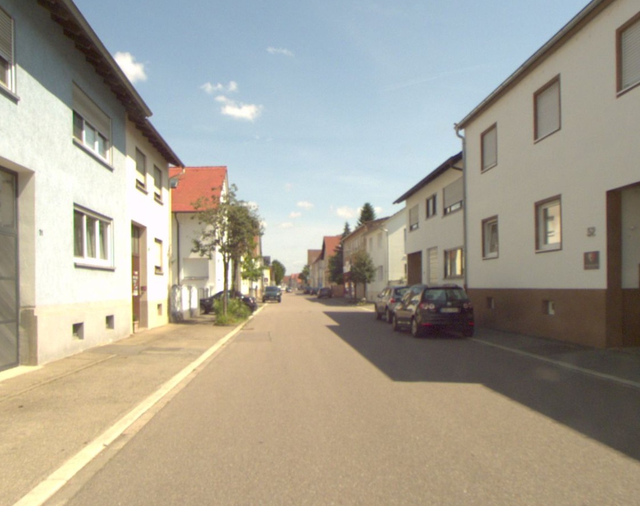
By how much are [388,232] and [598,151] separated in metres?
31.8

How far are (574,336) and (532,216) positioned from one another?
3.82 metres

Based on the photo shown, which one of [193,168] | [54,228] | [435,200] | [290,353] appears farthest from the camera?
[193,168]

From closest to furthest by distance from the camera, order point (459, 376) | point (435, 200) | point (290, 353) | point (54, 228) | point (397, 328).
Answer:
point (459, 376)
point (54, 228)
point (290, 353)
point (397, 328)
point (435, 200)

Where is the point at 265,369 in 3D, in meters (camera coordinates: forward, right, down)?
(10.77, -1.13, 2.36)

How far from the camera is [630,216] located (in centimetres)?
1208

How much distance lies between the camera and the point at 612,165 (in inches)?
465

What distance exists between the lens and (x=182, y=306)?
79.8 feet

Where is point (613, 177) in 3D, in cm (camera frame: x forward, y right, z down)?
(1180, 606, -153)

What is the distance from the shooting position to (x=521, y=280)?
1608 centimetres

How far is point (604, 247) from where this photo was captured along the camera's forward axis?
12039 mm

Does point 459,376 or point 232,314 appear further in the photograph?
point 232,314

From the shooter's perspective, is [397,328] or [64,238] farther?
[397,328]

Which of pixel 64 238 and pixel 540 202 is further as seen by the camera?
pixel 540 202

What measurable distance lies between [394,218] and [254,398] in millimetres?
37241

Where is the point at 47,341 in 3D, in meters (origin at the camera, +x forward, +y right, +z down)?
(10.12, -5.25, 1.70)

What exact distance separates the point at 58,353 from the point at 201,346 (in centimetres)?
471

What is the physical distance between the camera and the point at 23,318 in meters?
9.62

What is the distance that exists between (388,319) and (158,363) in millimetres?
12902

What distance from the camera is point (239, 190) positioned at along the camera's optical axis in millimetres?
22828

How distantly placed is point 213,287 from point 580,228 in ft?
80.3

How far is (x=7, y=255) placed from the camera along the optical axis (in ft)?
30.8

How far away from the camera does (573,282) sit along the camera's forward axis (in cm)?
1325
